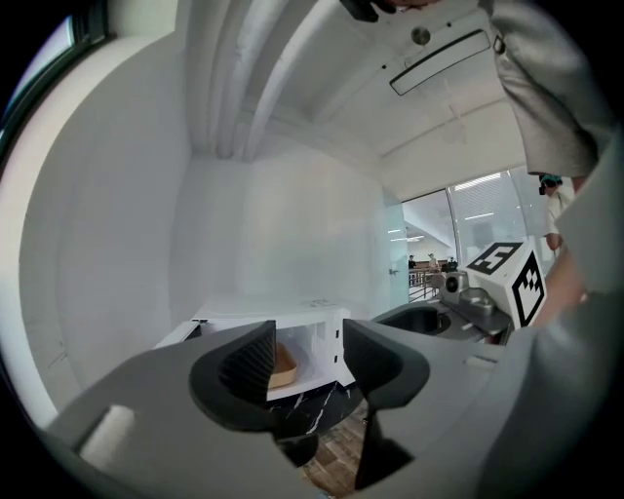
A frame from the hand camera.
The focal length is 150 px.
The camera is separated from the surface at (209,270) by 0.95 m.
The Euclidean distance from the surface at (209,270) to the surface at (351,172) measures 2.03 m.
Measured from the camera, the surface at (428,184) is 2.07 m away.
